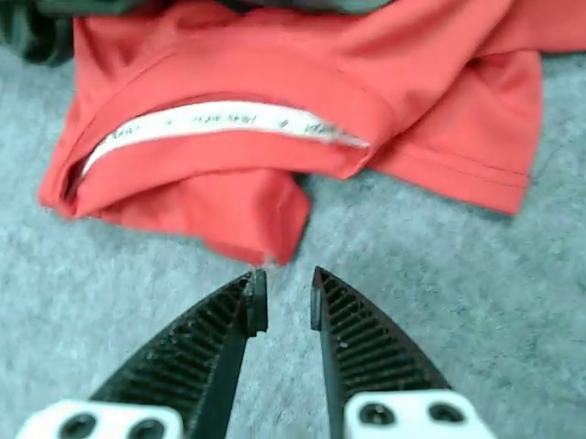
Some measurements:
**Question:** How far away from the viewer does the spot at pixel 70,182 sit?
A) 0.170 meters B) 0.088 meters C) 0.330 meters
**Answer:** A)

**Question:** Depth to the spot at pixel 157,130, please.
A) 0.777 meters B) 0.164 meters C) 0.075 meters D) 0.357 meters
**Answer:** B)

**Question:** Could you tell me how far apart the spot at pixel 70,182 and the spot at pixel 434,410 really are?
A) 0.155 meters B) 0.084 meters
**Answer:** A)

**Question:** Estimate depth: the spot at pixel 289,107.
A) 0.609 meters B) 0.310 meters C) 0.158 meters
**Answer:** C)

